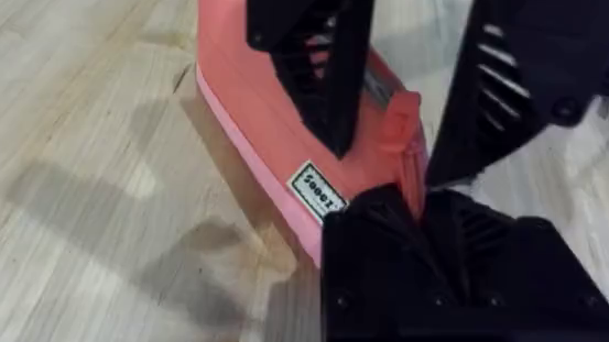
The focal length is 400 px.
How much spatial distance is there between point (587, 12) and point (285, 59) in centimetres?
10.0

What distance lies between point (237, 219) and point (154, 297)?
6.5 cm

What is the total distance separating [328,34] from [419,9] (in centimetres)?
34.7

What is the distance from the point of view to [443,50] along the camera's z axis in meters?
0.412

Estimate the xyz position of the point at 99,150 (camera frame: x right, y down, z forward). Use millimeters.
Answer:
(-134, -14, 266)

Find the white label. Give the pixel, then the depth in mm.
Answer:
(317, 191), 228 mm

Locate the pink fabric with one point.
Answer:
(412, 166)

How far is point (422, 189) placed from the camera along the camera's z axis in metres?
0.177

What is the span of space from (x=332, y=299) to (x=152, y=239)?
0.152 metres

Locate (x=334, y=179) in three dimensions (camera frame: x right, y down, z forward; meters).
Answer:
(0.016, 0.005, 0.215)

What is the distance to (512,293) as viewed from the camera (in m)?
0.119

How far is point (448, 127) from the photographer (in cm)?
14.4

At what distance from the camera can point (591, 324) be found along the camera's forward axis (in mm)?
102

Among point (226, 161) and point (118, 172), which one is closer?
point (118, 172)

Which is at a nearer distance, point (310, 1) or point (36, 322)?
point (310, 1)

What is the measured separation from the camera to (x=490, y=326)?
0.104m

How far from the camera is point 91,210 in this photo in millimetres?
242

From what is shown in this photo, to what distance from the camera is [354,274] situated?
0.133m

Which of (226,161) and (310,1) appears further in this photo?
(226,161)
